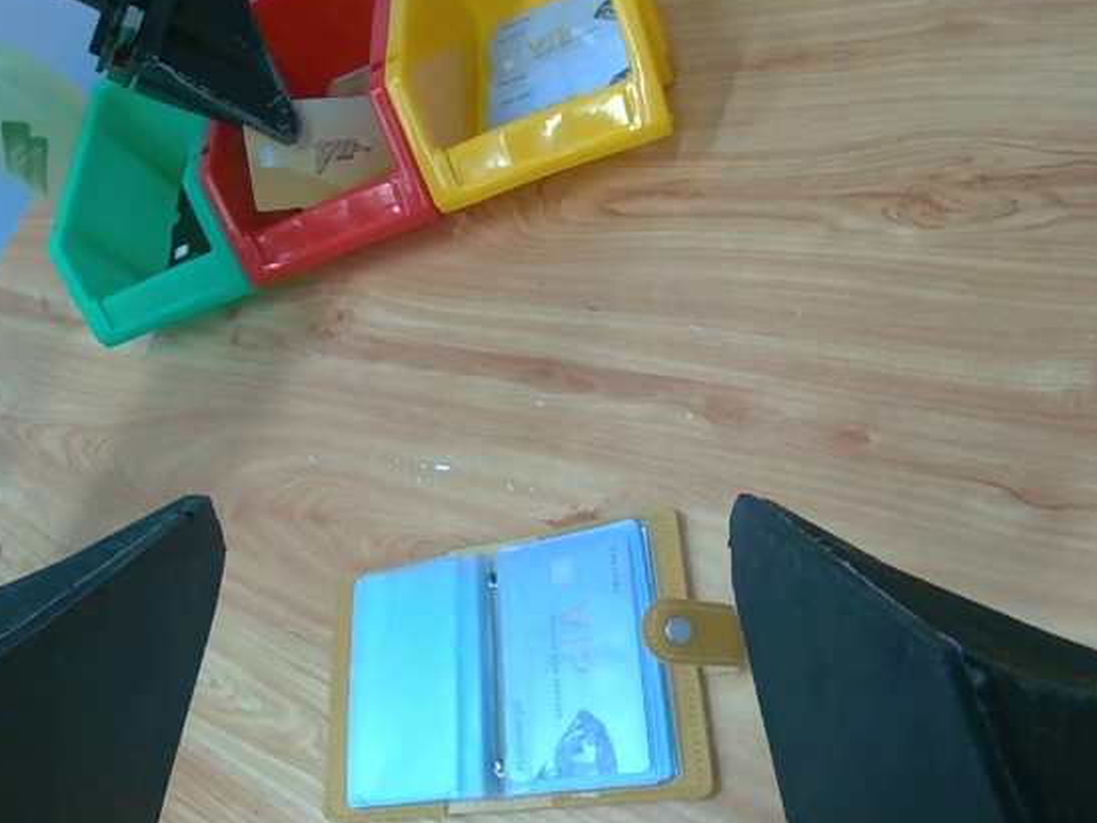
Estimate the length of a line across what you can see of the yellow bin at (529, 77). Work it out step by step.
Physical span ≈ 13.1 cm
Endpoints: (386, 77), (670, 77)
Apparent span = 670 - 386 = 284 px
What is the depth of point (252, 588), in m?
0.42
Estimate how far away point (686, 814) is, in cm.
28.6
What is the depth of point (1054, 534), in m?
0.27
